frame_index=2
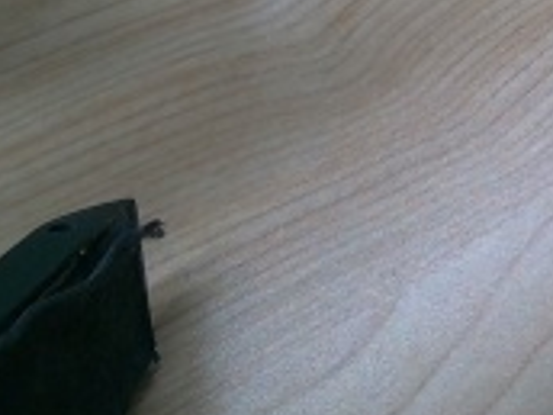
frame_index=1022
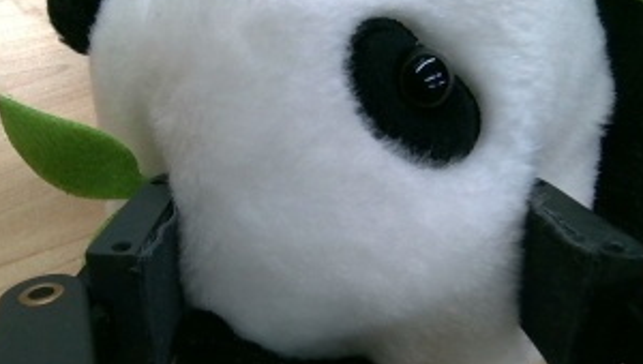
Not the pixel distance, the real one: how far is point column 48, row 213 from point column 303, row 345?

10.1 cm

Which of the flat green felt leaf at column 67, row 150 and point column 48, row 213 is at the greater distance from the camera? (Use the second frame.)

Looks like point column 48, row 213.

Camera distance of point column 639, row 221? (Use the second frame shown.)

10.1 cm, roughly.

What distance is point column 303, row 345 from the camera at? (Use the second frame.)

8.1 cm from the camera.

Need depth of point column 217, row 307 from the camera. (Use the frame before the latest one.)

That's 10.4 cm.

